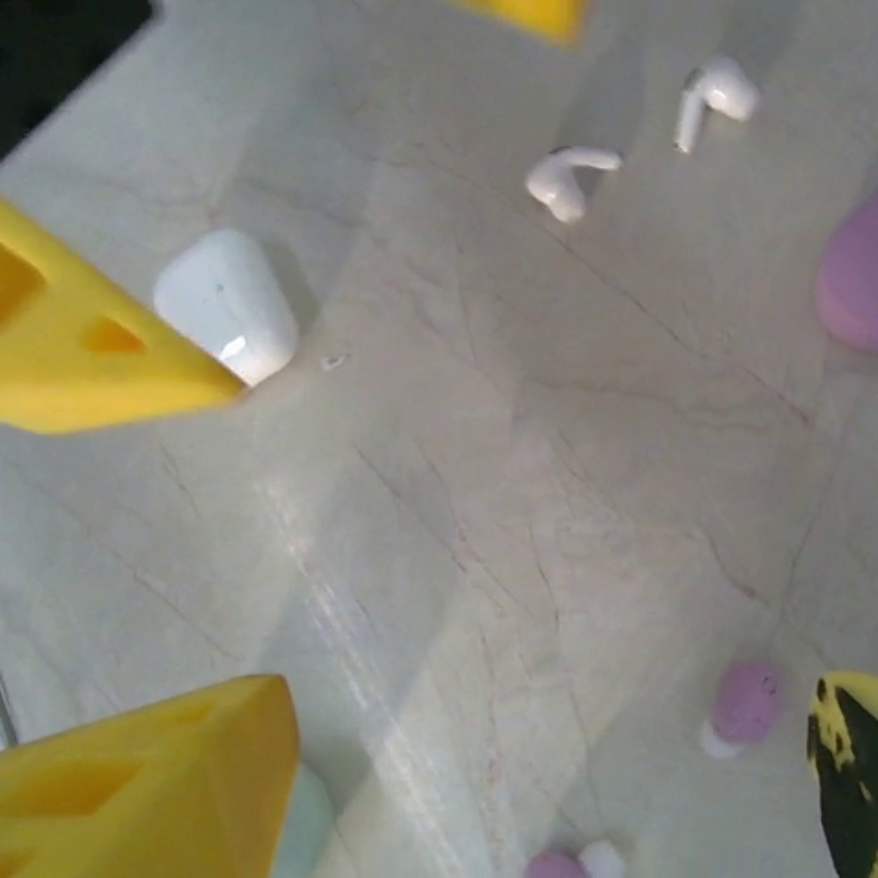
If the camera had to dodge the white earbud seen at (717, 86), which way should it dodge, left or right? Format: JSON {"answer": "left"}
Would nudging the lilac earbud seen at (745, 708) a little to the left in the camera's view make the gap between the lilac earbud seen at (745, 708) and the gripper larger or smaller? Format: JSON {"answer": "smaller"}
